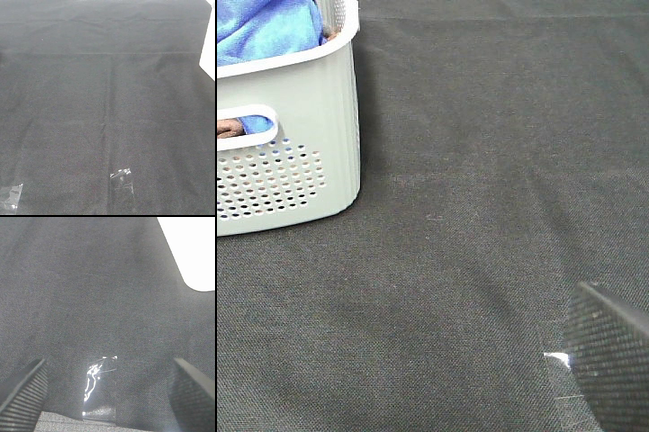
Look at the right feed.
I need to line up with the pale perforated basket at <243, 172>. How far sideways? Measure in centimetres. Answer in JSON. Positive means right. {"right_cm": -11.9}
If I'm looking through this camera, how far away is the pale perforated basket at <243, 172>? Measure in centimetres. Answer in JSON. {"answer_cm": 36.6}
